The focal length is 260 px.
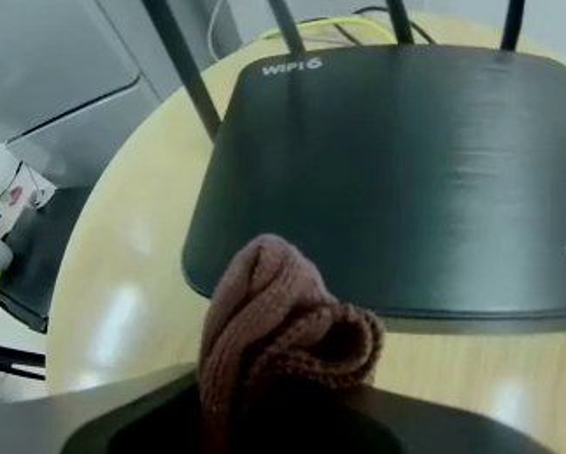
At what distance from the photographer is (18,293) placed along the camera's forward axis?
45.1cm

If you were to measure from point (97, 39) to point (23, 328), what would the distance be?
5.049 feet

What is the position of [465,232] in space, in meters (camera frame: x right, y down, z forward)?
(0.069, 0.002, 0.093)

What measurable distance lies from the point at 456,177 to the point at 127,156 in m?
0.259

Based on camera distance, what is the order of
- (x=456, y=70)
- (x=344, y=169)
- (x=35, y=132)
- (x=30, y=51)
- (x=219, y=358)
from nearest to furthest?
(x=219, y=358)
(x=344, y=169)
(x=456, y=70)
(x=30, y=51)
(x=35, y=132)

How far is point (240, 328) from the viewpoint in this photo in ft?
0.266

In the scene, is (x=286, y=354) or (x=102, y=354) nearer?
(x=286, y=354)

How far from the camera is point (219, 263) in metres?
0.102

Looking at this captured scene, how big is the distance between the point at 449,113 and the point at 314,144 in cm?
7.3

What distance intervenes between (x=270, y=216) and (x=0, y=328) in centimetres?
194.3

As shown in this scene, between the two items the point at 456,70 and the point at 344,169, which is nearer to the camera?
the point at 344,169

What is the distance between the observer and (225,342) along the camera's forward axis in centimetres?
8.0

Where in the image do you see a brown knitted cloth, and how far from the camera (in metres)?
(279, 314), 0.084 metres

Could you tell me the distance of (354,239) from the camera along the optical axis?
0.099 metres

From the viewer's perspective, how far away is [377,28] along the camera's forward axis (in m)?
0.229

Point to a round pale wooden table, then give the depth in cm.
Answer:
(107,300), 15.0 cm

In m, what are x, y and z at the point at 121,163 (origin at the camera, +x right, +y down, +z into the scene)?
(-0.153, -0.062, 0.220)

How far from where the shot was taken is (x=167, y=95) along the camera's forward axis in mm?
482

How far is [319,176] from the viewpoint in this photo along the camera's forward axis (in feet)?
0.376
